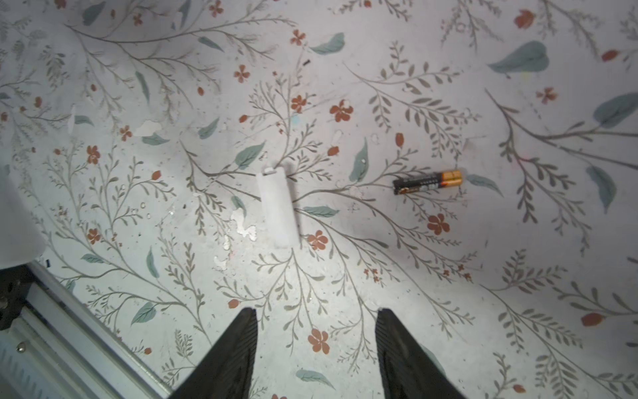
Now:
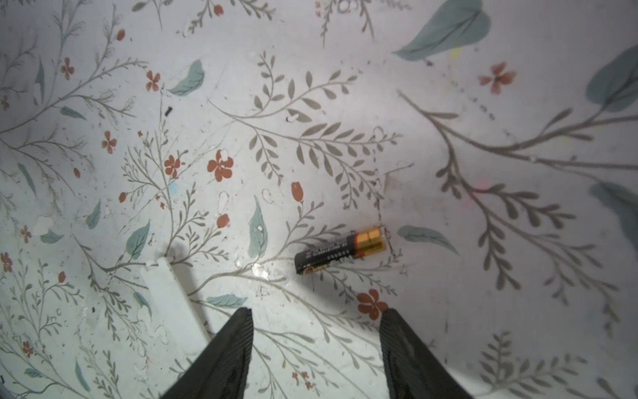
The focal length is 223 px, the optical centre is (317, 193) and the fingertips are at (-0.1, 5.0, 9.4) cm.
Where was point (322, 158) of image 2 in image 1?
[423, 120]
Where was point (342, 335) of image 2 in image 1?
[411, 244]
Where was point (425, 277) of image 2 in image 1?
[479, 209]
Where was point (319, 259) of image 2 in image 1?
[414, 183]
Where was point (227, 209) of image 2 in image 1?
[339, 143]
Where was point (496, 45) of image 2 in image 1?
[550, 76]
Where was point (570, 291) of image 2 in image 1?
[565, 227]
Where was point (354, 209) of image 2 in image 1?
[439, 158]
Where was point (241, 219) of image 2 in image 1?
[349, 152]
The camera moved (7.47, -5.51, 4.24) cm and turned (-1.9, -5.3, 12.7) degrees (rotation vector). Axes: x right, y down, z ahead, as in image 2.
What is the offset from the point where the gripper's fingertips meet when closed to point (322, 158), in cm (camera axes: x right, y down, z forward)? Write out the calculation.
Match in image 1: (423, 120)
Lens distortion: small
With the camera's turn undone = (423, 120) rotated by (1.9, 5.3, -12.7) degrees = (430, 83)
Disparity in x = 430 - 322 = 108 px
Pixels from centre = 430 - 317 = 113 px
Depth = (focal length * move right - pixels from centre * move ahead) / disparity = (223 * 7.47 - 113 * 4.24) / 108 = (1665.81 - 479.12) / 108 = 1186.69 / 108 = 11.0 cm
Right of the camera = (x - centre x) * depth / focal length = (322 - 317) * 11.0 / 223 = 0.2 cm
Down from the camera = (y - centre y) * depth / focal length = (158 - 193) * 11.0 / 223 = -1.7 cm
Offset = (right, down, depth) - fingertips = (0.2, -1.7, 11.0) - (-0.1, 5.0, 9.4) = (0.3, -6.7, 1.6) cm
Between the fingers? no
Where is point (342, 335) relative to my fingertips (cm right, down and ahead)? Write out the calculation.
Match in image 1: (411, 244)
Lens distortion: small
With the camera's turn undone = (411, 244) rotated by (1.9, 5.3, -12.7) degrees = (444, 213)
Disparity in y = 213 - 335 = -122 px
Pixels from centre = 213 - 193 = 20 px
Depth = (focal length * move down - pixels from centre * move ahead) / disparity = (223 * (-5.51) - 20 * 4.24) / (-122) = (-1228.73 - 84.8) / (-122) = -1313.53 / (-122) = 10.8 cm
Right of the camera ≈ 1.2 cm
Down from the camera ≈ 6.5 cm
Offset = (right, down, depth) - fingertips = (1.2, 6.5, 10.8) - (-0.1, 5.0, 9.4) = (1.3, 1.5, 1.4) cm
Between the fingers? maybe
